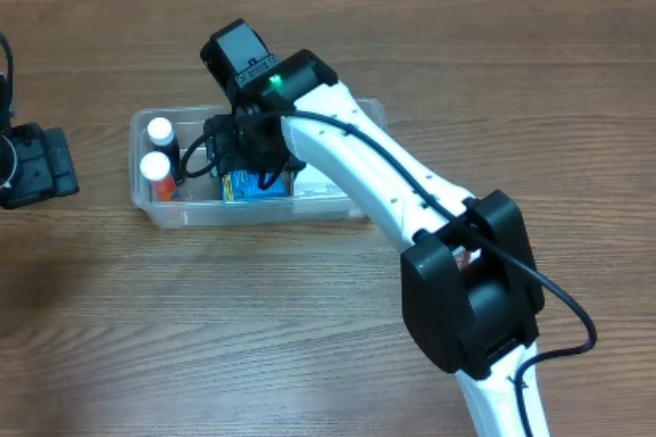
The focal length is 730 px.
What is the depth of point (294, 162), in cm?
82.2
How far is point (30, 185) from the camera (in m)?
0.652
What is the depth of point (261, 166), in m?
0.814
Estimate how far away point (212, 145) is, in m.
0.829
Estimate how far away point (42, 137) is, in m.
0.663
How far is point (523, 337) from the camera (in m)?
0.567
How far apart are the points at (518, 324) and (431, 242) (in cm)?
11.0
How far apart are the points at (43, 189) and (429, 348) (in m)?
0.361
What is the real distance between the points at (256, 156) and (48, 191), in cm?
23.2
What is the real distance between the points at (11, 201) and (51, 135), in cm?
7.7
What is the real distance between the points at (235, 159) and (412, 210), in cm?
31.1
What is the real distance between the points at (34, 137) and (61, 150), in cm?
2.9
